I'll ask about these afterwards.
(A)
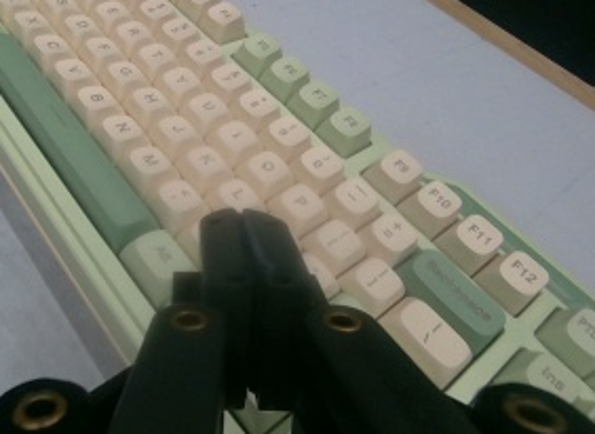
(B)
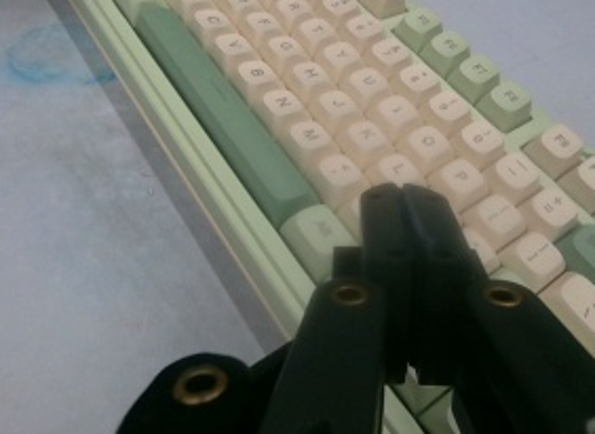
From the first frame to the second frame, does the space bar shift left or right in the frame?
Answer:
Right.
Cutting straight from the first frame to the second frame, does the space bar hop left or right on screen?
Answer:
Right.
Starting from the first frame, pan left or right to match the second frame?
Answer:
Left.
